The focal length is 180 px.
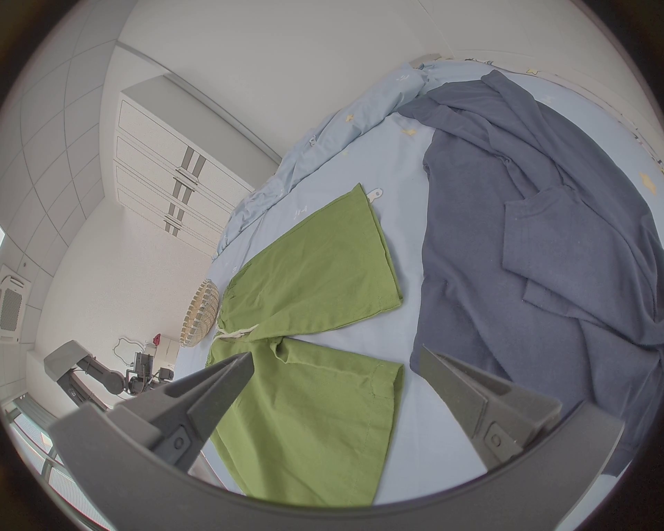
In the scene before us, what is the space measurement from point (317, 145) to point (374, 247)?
0.544 metres

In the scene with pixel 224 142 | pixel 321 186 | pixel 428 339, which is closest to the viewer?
pixel 428 339

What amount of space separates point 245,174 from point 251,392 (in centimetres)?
151.4

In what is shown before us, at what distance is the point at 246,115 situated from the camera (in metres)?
1.186

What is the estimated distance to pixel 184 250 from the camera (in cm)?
208.3

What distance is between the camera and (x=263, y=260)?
1.466ft

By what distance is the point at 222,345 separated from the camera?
35.3 centimetres

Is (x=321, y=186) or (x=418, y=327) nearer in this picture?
(x=418, y=327)

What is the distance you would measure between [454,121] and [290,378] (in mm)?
479

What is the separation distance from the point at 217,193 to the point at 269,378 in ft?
5.461

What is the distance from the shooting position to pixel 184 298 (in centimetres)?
253.5

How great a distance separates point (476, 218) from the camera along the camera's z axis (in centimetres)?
14.5

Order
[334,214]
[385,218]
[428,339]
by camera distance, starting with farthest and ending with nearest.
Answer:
1. [334,214]
2. [385,218]
3. [428,339]

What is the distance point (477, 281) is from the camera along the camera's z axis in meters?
0.120

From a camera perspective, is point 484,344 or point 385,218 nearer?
point 484,344

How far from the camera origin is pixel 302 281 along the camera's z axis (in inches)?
11.43

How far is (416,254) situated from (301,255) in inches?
8.39

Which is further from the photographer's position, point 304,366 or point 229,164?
point 229,164

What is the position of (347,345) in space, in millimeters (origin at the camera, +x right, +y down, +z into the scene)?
(18, 89, 192)

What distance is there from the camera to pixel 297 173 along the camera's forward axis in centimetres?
61.6

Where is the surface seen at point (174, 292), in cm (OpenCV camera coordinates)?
(-266.0, 44.5, 241.7)

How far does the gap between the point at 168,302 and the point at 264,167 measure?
109.41 inches

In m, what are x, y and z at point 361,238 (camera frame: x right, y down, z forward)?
(0.043, -0.039, 0.250)
